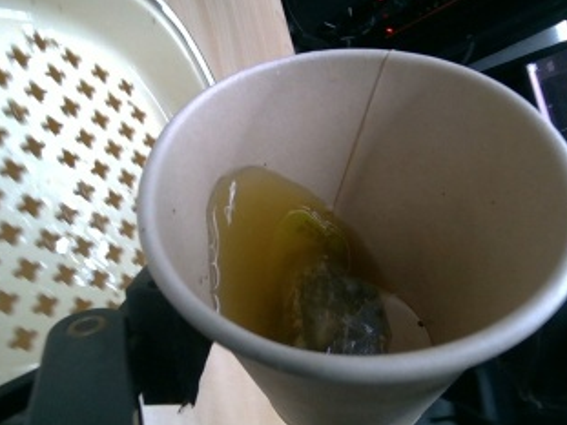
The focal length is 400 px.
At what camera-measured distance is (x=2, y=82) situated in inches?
9.14

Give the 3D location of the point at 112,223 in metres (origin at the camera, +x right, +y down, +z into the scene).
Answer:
(-0.110, 0.007, 0.264)

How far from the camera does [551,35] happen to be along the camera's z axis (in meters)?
1.41

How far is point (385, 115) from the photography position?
9.3 cm

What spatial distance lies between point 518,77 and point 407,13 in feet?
2.15

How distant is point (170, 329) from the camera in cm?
7.1

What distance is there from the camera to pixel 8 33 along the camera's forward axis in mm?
240

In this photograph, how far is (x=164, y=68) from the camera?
0.33 metres

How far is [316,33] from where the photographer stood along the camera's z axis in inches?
71.99

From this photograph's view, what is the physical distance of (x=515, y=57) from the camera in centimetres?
149.3

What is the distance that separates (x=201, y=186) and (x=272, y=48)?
0.42 metres

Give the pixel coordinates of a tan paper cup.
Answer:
[361, 219]

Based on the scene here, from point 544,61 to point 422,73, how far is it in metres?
1.73

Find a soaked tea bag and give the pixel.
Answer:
[334,309]

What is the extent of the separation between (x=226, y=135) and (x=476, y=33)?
1847mm

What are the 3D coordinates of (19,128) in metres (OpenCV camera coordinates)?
(-0.149, -0.048, 0.233)

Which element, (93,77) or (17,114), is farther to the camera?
(93,77)

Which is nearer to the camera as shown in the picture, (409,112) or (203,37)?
(409,112)

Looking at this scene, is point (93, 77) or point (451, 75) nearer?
point (451, 75)
